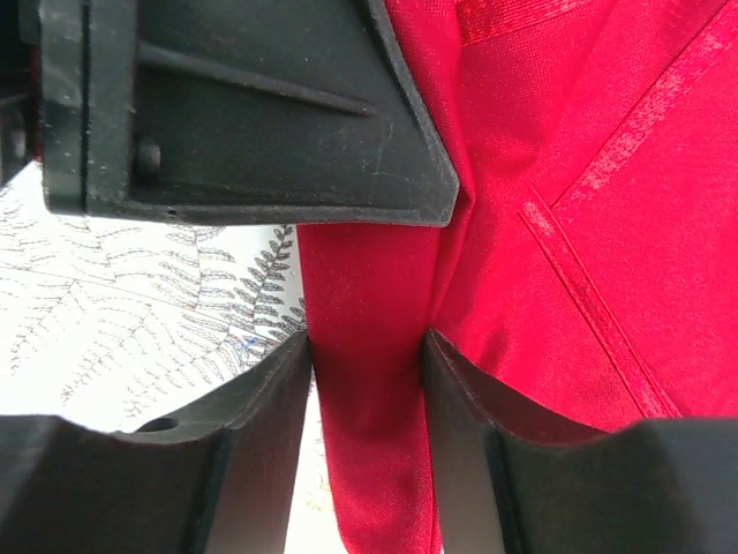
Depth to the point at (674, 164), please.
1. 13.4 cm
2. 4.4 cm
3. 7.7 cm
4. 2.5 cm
1. 13.4 cm

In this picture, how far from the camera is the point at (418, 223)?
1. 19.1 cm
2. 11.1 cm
2. 11.1 cm

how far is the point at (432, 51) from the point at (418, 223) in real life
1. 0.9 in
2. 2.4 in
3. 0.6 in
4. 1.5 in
4. 1.5 in

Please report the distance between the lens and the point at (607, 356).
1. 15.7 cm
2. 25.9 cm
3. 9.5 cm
1. 15.7 cm

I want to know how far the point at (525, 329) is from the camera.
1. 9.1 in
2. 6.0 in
2. 6.0 in

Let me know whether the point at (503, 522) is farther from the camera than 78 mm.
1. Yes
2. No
2. No

